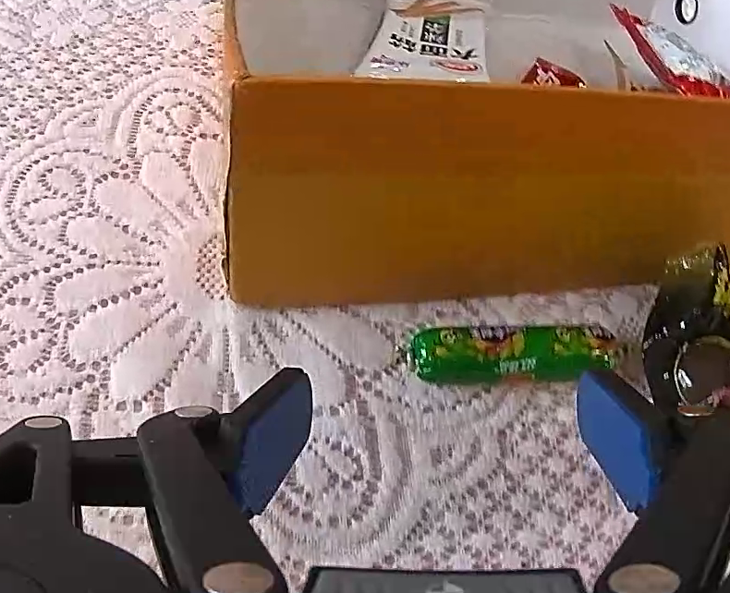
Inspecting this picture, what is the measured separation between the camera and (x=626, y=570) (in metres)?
0.063

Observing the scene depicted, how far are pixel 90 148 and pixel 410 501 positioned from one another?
0.711 feet

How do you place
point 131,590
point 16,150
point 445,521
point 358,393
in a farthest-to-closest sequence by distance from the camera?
point 16,150, point 358,393, point 445,521, point 131,590

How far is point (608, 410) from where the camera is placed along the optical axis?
11.8 cm

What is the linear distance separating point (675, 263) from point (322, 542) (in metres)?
0.181

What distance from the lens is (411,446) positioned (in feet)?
0.837

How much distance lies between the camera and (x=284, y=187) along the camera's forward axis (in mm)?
217

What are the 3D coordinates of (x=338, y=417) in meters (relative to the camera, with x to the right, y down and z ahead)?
(-0.010, 0.045, 0.258)

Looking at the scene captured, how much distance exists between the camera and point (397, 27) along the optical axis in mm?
330

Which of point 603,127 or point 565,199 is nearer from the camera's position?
point 603,127

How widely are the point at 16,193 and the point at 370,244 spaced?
172 millimetres

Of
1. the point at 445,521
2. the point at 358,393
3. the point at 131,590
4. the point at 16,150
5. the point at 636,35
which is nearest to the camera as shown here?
the point at 131,590

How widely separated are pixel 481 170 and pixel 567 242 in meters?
0.065

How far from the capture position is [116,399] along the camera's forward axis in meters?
0.247

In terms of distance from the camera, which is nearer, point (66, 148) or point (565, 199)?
point (565, 199)

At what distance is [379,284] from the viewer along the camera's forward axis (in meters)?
0.275

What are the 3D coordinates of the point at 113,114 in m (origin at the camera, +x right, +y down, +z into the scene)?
(-0.129, -0.088, 0.324)

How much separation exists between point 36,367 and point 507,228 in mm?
190

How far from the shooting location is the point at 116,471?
94 millimetres

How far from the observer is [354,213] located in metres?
0.233

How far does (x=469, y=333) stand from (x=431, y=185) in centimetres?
6.3

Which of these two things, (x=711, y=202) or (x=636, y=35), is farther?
(x=636, y=35)

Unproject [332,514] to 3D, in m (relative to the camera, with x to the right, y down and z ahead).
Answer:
(-0.013, 0.078, 0.237)
